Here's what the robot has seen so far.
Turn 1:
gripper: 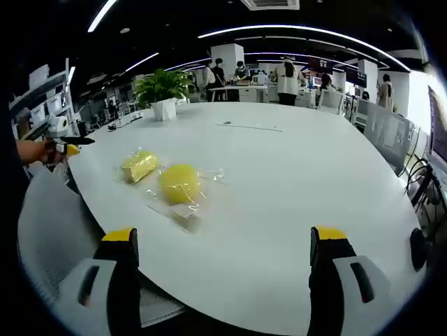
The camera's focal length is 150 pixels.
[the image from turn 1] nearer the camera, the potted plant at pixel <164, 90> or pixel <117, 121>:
the potted plant at pixel <164, 90>
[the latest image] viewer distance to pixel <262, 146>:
0.416 m
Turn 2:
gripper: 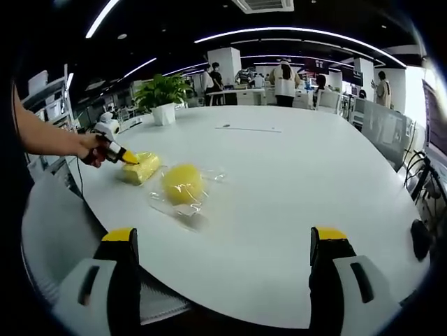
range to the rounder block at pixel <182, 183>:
0.252 m
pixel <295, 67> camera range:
4.820 m
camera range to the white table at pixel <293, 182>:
0.278 m
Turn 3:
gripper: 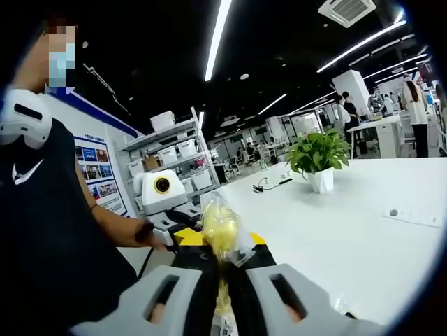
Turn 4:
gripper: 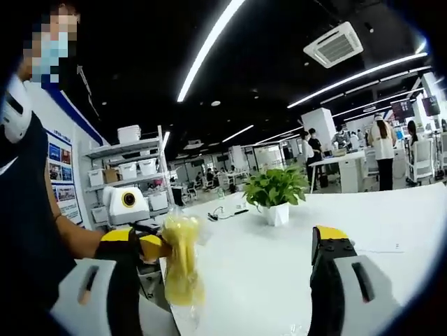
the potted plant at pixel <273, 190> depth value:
0.656 m
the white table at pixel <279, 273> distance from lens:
0.362 m
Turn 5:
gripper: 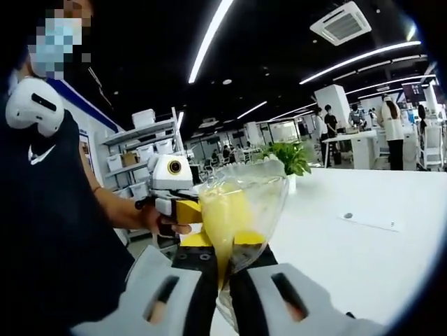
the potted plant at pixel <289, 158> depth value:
0.748 m
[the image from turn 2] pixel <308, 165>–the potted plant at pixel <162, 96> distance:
0.810 m
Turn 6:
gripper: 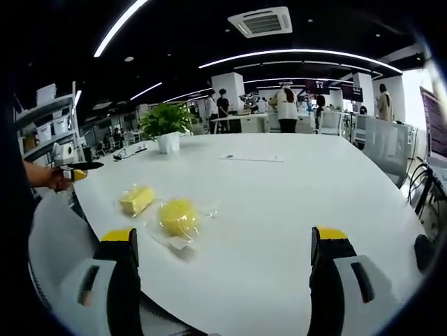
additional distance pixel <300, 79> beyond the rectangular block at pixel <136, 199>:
4.717 m
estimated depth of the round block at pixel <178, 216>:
0.256 m
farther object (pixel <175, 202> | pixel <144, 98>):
pixel <144, 98>
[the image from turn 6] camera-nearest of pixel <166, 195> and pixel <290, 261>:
pixel <290, 261>
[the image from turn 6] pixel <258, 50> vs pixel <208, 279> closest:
pixel <208, 279>
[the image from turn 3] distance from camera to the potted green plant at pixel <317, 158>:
0.563 m
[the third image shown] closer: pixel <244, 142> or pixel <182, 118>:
pixel <182, 118>
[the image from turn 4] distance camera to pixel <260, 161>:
5.650 m
